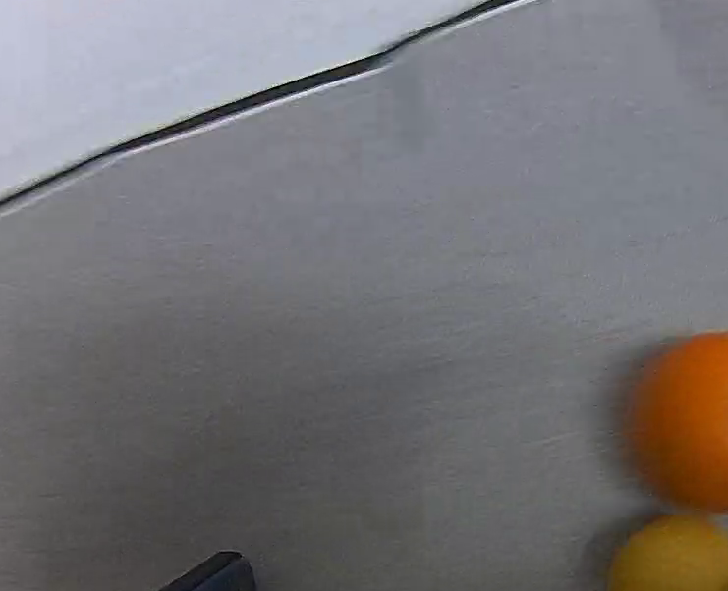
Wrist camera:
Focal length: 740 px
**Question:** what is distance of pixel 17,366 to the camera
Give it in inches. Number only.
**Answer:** 6.9

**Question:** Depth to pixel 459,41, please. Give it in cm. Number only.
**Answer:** 18.7

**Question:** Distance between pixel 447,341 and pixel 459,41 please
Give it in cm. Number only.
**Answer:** 8.3

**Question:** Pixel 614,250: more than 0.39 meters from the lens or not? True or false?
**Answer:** false

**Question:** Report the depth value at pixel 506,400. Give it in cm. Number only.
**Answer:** 15.0

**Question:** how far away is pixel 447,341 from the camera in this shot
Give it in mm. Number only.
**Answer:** 158

